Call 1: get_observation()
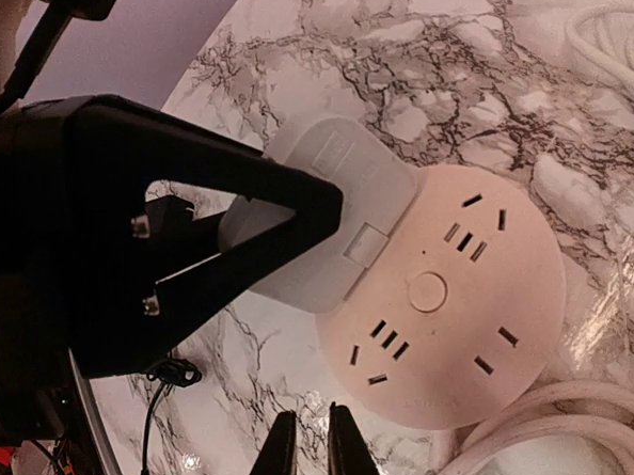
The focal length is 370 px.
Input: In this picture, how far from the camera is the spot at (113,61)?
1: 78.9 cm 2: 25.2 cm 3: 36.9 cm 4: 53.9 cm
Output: 3
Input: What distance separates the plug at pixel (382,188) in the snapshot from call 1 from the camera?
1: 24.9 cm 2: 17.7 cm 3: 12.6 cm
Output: 3
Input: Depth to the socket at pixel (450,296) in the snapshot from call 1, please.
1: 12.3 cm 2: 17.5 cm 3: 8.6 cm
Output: 1
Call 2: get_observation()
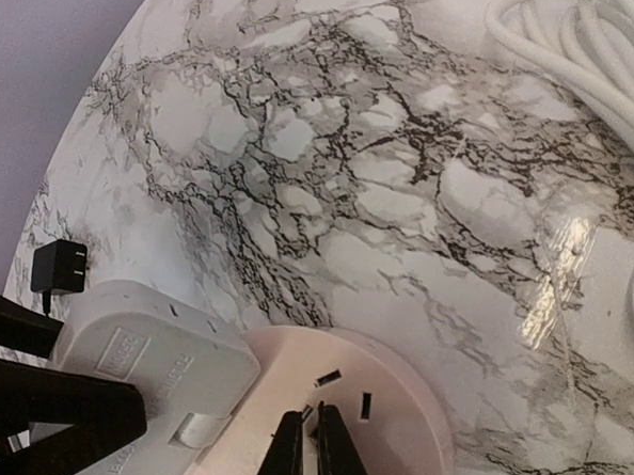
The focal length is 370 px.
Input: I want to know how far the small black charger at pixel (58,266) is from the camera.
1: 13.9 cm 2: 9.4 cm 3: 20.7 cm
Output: 3
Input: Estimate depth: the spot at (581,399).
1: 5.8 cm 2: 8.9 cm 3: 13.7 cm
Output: 2
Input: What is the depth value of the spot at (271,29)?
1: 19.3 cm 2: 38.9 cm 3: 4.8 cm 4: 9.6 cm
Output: 1
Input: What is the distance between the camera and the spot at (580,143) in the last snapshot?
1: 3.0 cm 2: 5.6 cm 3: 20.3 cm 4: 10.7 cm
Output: 4
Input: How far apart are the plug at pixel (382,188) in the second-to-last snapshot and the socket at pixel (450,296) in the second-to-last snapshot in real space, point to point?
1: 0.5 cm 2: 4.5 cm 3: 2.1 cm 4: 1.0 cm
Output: 2
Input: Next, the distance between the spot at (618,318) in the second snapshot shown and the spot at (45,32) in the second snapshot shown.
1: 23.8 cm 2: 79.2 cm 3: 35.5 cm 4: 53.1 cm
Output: 4
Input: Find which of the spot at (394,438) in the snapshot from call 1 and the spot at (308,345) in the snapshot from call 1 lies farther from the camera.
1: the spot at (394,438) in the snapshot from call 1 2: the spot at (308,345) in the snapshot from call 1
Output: 2
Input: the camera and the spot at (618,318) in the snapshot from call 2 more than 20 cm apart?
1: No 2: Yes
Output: 1
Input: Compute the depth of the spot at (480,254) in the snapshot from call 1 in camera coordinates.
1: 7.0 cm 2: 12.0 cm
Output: 2
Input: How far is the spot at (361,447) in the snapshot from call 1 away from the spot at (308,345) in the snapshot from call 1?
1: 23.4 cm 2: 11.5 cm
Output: 2
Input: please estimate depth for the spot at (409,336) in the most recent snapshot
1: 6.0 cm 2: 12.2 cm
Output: 2
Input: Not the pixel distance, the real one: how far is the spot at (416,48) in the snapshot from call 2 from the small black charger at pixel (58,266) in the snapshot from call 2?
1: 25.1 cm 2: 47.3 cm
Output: 1
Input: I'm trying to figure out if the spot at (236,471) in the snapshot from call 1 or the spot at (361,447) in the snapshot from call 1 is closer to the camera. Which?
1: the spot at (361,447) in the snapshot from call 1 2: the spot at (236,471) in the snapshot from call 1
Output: 1
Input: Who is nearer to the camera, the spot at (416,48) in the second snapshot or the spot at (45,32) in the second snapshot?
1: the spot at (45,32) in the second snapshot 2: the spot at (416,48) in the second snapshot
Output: 2
